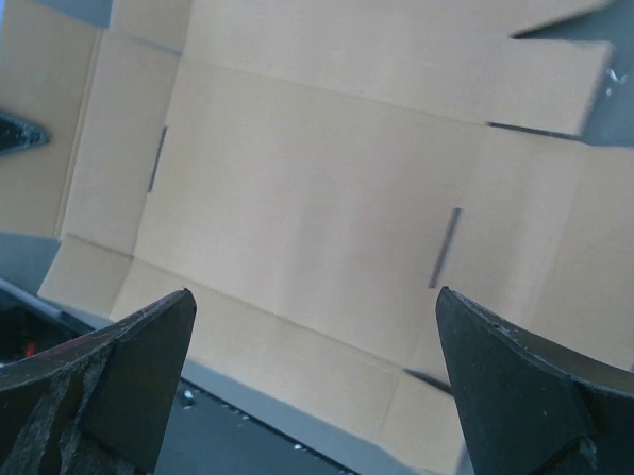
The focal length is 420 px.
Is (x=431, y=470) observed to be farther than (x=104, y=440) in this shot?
Yes

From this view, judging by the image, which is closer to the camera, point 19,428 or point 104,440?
point 19,428

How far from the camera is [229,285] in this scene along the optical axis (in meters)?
0.372

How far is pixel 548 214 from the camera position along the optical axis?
0.870ft

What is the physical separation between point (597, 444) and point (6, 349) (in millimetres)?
562

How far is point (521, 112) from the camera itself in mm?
281

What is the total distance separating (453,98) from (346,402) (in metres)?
0.239

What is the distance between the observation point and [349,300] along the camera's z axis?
319 millimetres

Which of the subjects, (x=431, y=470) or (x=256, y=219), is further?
(x=256, y=219)

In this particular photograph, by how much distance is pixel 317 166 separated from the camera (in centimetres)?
34.5

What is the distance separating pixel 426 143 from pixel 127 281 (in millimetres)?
320

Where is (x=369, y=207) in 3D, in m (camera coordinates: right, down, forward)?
(0.041, -0.023, 0.321)

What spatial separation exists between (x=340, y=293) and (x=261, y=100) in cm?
19.1

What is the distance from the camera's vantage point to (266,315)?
1.150 feet

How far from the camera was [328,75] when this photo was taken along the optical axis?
0.353 m

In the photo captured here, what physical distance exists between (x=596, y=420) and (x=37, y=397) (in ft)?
0.293

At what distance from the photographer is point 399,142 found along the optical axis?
0.316 metres

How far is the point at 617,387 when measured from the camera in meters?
0.068

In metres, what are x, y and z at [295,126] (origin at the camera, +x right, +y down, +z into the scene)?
(-0.019, -0.095, 0.360)

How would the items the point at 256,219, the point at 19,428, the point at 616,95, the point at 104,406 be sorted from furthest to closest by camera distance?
1. the point at 256,219
2. the point at 616,95
3. the point at 104,406
4. the point at 19,428

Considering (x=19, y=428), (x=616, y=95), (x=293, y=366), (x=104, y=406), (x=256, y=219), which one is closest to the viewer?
(x=19, y=428)

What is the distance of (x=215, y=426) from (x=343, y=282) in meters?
0.173

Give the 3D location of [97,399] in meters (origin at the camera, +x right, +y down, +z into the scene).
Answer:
(-0.045, 0.033, 0.085)
